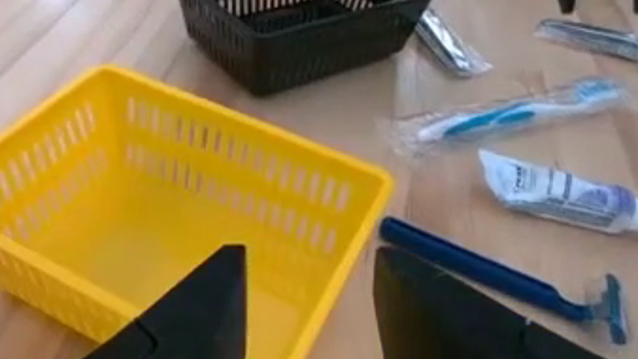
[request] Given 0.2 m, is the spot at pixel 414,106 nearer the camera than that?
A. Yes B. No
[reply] B
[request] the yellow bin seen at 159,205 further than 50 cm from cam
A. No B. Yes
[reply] A
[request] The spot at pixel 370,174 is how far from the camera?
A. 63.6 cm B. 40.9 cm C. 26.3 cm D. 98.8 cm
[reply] C
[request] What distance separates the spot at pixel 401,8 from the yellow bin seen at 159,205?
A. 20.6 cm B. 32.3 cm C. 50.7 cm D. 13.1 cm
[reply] A
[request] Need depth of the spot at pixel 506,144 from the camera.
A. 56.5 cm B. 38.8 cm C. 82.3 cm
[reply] B
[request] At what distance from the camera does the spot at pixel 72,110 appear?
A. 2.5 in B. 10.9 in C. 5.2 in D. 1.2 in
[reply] B
